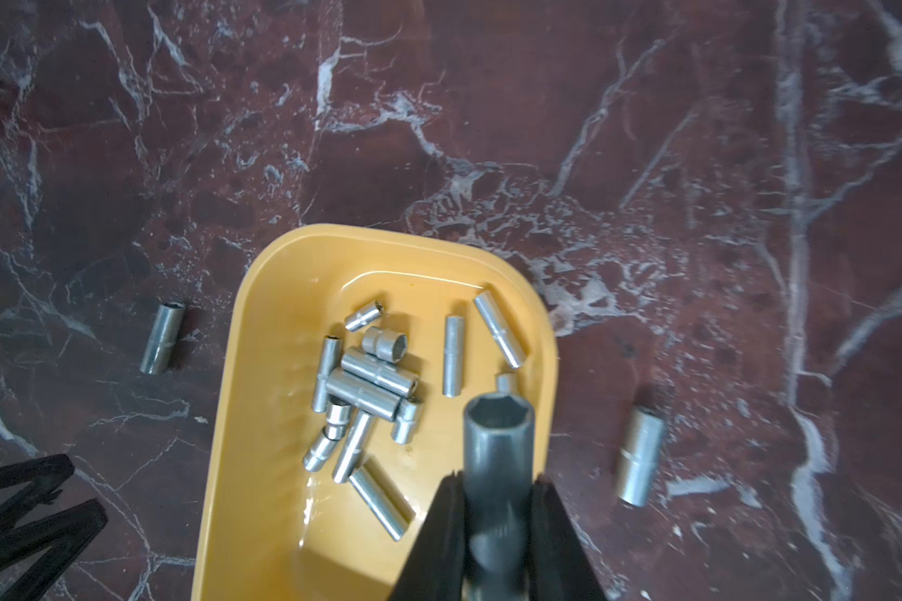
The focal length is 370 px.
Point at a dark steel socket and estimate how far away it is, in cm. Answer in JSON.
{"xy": [500, 445], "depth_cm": 7.6}
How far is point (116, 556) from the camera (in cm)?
27.5
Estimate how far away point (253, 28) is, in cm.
26.4
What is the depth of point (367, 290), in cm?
23.9
